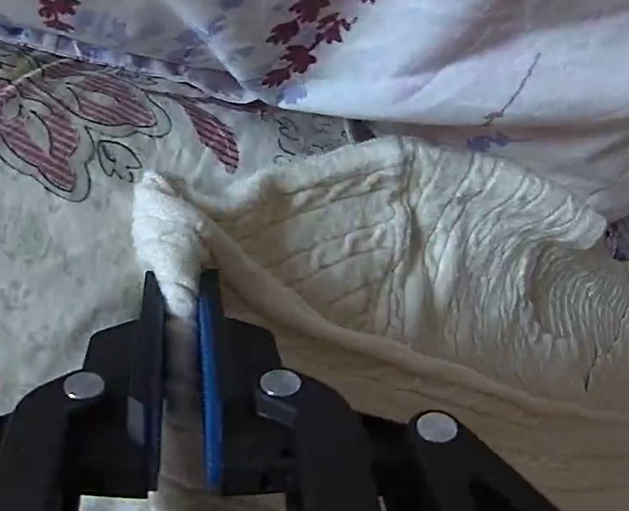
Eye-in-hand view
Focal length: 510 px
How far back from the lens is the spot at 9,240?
The depth is 0.107 m.
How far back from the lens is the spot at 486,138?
The depth is 0.155 m.
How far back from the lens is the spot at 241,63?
The depth is 0.127 m.
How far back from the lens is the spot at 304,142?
The depth is 0.174 m.
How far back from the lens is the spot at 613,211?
The depth is 0.202 m.
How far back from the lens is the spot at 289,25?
The depth is 0.116 m.
